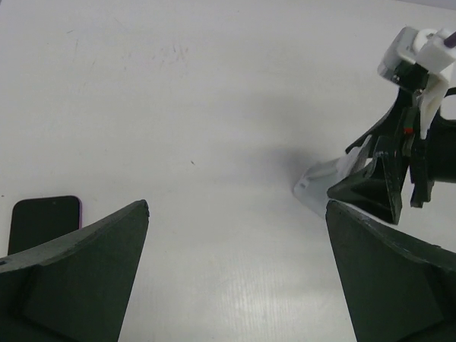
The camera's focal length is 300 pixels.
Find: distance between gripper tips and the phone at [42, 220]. 28.7 centimetres
